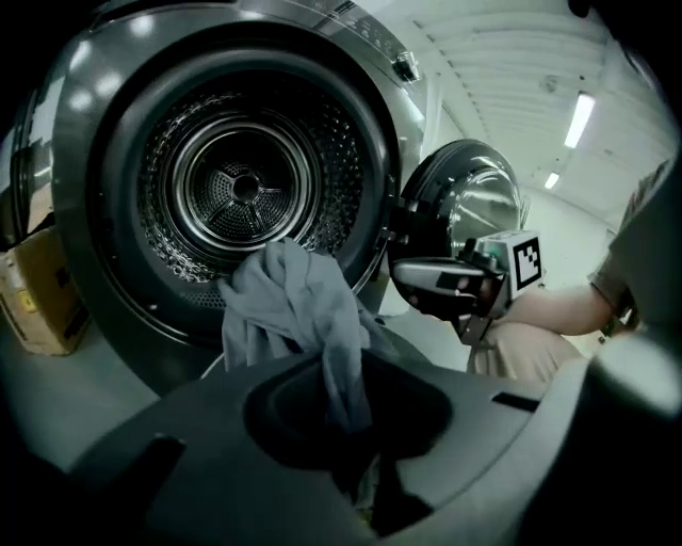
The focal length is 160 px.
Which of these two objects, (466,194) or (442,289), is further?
(466,194)

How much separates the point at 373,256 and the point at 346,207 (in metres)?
0.257

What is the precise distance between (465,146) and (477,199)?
11.7 cm

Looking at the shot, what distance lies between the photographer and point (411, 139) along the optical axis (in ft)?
0.815

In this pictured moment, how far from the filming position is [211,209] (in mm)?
460

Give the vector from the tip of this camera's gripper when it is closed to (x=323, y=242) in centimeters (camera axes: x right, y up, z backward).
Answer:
(-7.7, 16.6, -48.6)

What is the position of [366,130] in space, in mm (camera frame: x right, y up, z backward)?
(38, 223, -203)

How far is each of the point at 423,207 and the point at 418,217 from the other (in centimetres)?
2.0

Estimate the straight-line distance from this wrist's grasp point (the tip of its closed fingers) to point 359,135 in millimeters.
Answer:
294

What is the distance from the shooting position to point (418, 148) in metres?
0.271

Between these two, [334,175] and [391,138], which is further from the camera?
[334,175]

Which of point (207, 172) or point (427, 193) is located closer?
point (427, 193)

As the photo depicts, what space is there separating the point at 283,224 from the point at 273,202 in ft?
0.337

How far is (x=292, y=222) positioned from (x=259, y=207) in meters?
0.148

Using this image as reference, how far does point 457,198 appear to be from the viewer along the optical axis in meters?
0.242

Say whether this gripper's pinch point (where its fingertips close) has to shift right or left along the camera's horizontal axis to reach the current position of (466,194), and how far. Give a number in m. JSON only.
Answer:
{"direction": "right", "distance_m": 0.223}

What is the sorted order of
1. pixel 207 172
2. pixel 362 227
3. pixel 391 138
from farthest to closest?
pixel 207 172
pixel 362 227
pixel 391 138

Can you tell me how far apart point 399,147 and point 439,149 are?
0.288 ft

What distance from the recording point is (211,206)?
45.5 cm

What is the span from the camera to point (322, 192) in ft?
2.054

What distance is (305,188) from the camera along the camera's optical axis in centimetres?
61.2

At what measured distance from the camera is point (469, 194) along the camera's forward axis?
238 millimetres

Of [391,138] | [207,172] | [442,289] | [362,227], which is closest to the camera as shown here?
[442,289]

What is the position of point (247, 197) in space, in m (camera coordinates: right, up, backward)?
(-0.351, 0.279, -0.519)

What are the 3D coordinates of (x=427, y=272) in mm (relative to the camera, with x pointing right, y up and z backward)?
(97, 0, -169)

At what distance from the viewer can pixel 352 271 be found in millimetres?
342
